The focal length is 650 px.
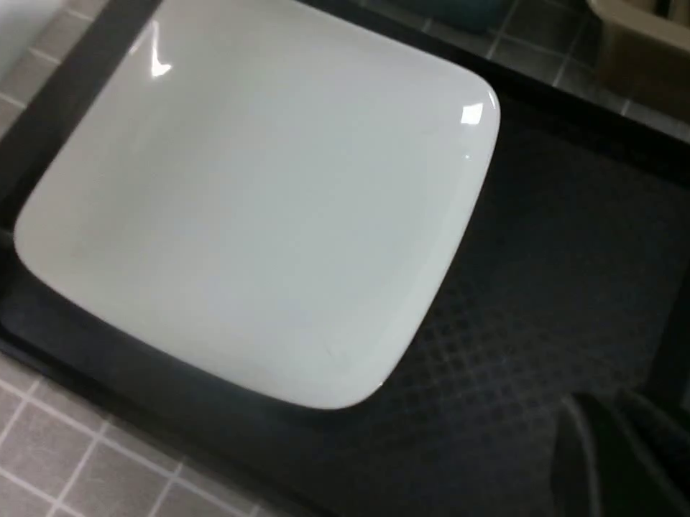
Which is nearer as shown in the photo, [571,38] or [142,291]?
[142,291]

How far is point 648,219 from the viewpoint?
0.40m

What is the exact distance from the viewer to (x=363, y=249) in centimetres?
39.2

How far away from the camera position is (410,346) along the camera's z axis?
37.4 centimetres

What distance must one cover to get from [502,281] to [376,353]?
0.09 m

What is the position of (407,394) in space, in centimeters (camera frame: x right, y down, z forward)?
(3.5, 7.7, 36.4)

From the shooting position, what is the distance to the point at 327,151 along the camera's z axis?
16.34 inches

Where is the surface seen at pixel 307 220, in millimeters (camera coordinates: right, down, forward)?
(-23, -24, 401)

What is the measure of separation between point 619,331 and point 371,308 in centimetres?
14.4

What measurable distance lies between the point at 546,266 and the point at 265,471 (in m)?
0.20

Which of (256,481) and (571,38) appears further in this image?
(571,38)

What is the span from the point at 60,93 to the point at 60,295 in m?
0.13

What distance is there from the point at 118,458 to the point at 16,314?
0.11m

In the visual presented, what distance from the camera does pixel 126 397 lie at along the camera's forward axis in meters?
0.37

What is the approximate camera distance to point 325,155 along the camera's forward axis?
41.4cm

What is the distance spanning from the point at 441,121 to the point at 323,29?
0.10m

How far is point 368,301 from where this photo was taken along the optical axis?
1.248ft

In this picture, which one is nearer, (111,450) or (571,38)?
(111,450)

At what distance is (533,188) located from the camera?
406 mm

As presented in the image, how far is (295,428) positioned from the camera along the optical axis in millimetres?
360

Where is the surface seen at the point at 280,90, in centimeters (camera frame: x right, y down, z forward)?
(-4.2, -11.0, 43.0)
